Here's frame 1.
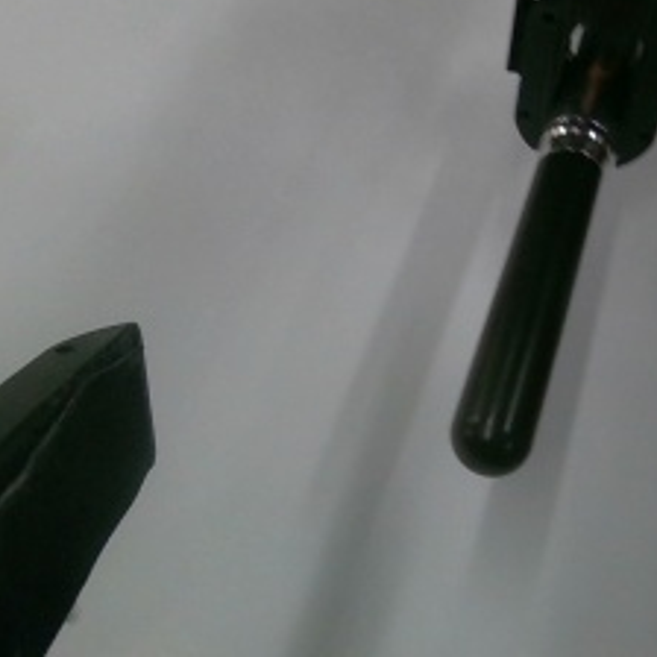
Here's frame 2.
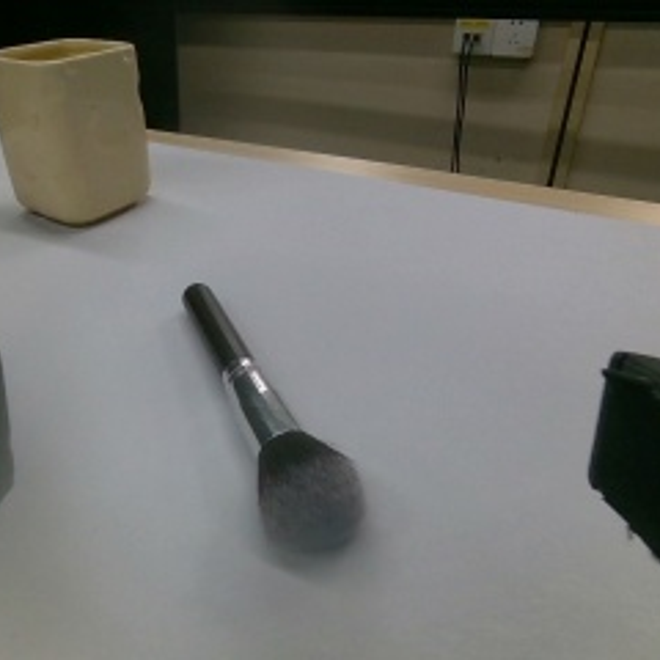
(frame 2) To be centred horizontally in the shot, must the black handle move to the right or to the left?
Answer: Right
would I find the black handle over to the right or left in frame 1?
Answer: Right
